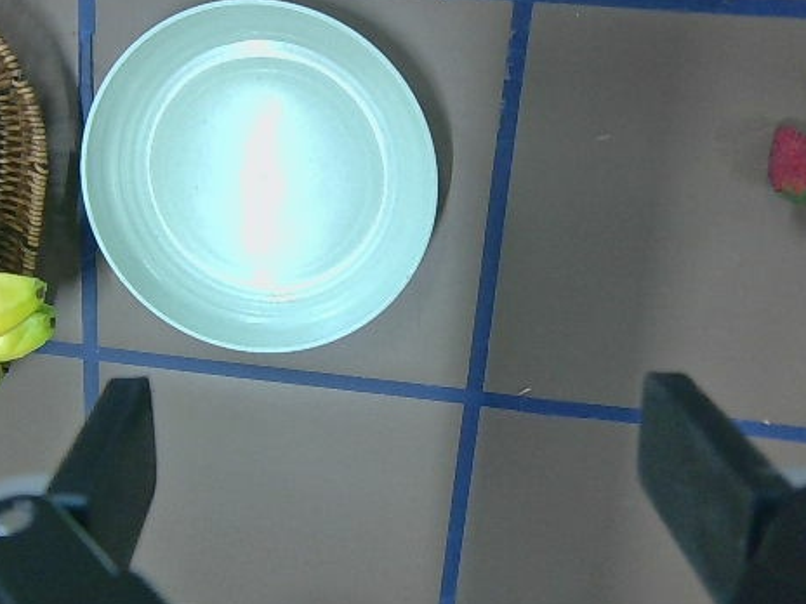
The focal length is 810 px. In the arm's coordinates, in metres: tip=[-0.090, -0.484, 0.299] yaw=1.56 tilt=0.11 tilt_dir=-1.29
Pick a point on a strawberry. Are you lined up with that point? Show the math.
Strawberry: at (799, 164)
Spot straight below the gripper: (427, 145)
Error right in the picture ≈ 0.184 m
Error up in the picture ≈ -0.010 m
Picture right, in the arm's axes = (cos(yaw), sin(yaw)) = (cos(1.56), sin(1.56)) = (0.011, 1.000)
Picture up, in the arm's axes = (-sin(yaw), cos(yaw)) = (-1.000, 0.011)
Move = error right × picture right + error up × picture up = 0.184 × (0.011, 1.000) + (-0.010) × (-1.000, 0.011) = (0.012, 0.184) m
Goal = tip + move = (-0.090, -0.484) + (0.012, 0.184) = (-0.078, -0.300) m
Distance to move = √(0.012² + 0.184²) = 0.184 m
Lined up (within 0.02 m)? 0.184 ≥ 0.02, so no
